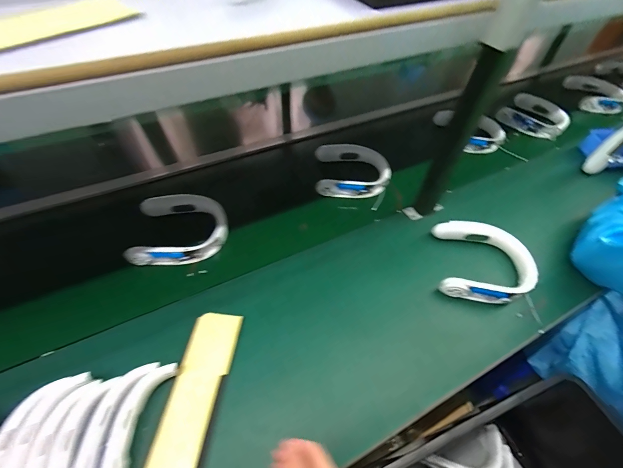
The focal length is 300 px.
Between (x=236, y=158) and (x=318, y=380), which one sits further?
(x=236, y=158)

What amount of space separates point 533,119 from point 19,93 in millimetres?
1370

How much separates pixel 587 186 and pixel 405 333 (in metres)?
0.759

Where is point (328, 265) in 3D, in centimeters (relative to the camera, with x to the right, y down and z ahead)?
(4.2, 7.8, 74.6)

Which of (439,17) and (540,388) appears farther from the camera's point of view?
(540,388)

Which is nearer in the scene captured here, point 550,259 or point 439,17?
point 439,17

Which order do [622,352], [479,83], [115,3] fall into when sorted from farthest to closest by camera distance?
1. [622,352]
2. [479,83]
3. [115,3]

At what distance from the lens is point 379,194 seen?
2.804 ft

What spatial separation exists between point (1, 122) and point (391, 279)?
73.5 cm

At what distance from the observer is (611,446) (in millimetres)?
704

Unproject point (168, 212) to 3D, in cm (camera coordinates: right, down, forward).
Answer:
(-36.4, -5.3, 76.0)

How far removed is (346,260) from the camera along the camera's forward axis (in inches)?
29.35

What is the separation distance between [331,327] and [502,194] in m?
0.554

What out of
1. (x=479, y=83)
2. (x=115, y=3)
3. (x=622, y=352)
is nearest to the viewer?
(x=115, y=3)

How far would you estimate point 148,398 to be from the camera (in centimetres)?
50.2

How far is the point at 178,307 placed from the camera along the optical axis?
634 mm

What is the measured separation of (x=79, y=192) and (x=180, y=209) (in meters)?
0.280

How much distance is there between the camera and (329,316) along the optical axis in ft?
2.547

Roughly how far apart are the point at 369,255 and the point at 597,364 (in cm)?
63.2

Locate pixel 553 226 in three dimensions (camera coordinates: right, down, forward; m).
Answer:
(0.610, -0.018, 0.755)

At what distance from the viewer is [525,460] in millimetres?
793

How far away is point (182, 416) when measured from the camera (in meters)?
0.500

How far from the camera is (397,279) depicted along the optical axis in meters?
0.766
